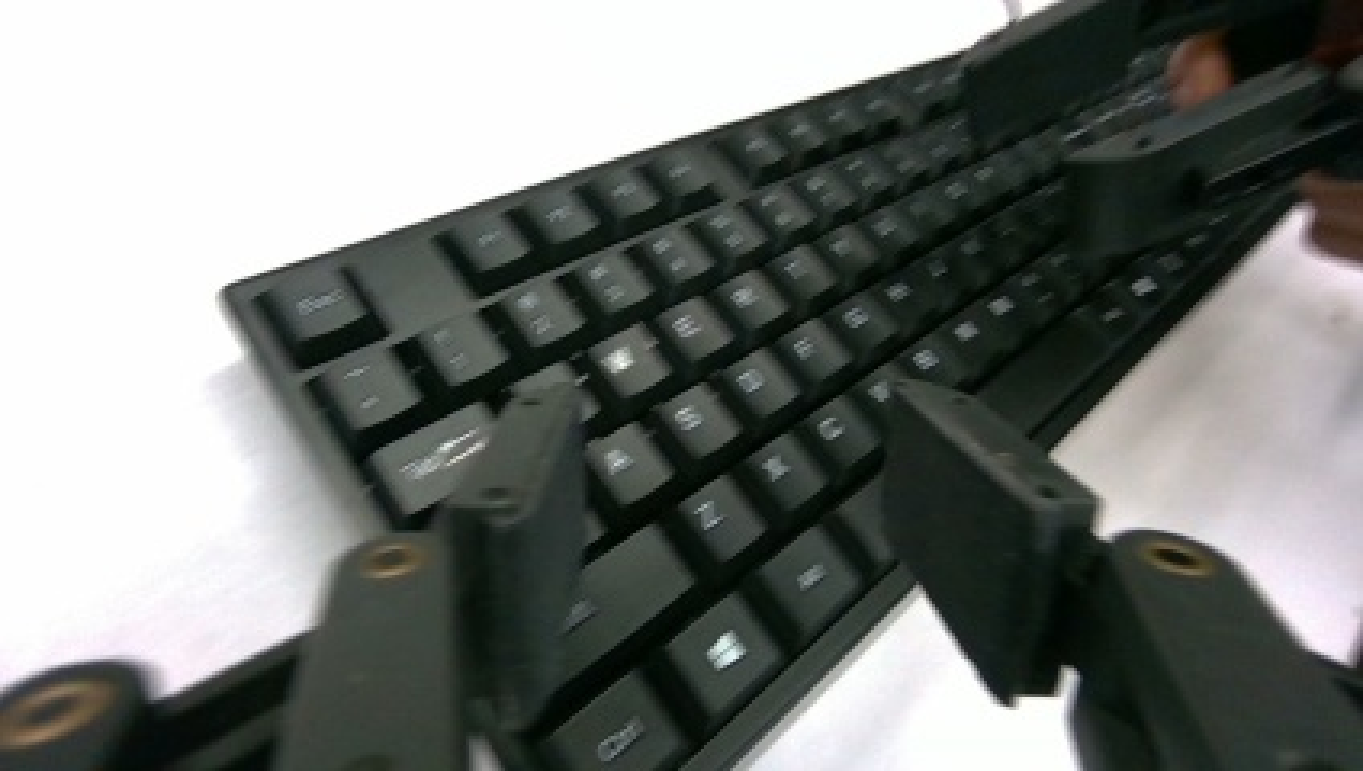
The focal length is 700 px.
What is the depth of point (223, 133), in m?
0.18
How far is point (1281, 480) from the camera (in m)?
0.22
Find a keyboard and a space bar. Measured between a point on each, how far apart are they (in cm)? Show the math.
Keyboard: at (811, 255), depth ≈ 18.5 cm
Space bar: at (1052, 367), depth ≈ 19.2 cm
Difference in the image plane ≈ 7.4 cm
Depth difference = 19.2 - 18.5 = 0.7 cm
Straight-line distance = sqrt(difference in the image plane^2 + depth difference^2) = sqrt(7.4^2 + 0.7^2) = 7.4 cm
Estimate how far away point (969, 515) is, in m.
0.08
